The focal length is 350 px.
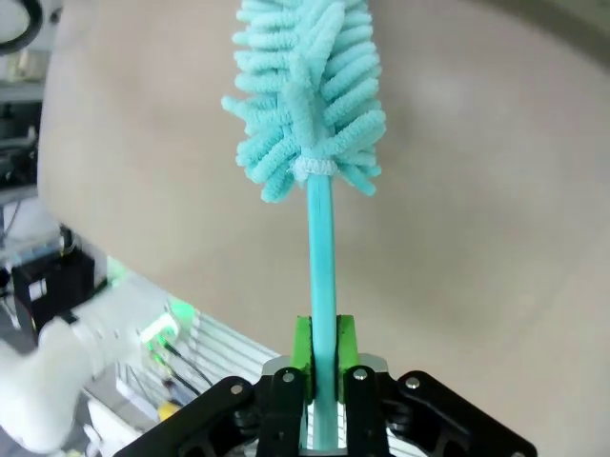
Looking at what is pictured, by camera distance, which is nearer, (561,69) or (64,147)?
(561,69)

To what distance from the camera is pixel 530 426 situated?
27.6 cm

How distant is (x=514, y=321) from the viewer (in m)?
0.27

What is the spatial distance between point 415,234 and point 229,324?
25.4 centimetres

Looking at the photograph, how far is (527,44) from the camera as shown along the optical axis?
201 mm

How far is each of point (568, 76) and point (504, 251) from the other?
160 millimetres

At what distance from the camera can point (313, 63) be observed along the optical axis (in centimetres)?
11.0

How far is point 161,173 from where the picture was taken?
16.13 inches

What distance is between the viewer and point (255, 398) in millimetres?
96

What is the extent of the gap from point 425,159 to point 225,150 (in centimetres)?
20.4

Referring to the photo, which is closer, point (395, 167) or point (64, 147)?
point (395, 167)

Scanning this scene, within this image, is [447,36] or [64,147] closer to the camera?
[447,36]

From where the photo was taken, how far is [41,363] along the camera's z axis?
40.4cm

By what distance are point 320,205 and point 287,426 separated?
7.1cm

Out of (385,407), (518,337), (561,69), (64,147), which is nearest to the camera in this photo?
(385,407)

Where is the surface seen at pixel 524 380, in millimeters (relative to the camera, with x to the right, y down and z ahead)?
(226, 140, 271)

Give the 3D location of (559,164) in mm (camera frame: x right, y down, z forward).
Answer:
(211, -59, 217)

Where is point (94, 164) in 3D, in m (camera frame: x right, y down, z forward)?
(-0.314, -0.116, 0.475)

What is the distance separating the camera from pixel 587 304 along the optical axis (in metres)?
0.23

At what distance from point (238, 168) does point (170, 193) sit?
0.371ft

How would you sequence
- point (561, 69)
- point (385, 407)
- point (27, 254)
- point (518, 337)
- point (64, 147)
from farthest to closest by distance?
point (27, 254)
point (64, 147)
point (518, 337)
point (561, 69)
point (385, 407)

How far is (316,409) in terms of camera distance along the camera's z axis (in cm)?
11.2

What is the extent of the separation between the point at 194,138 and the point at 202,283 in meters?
0.18
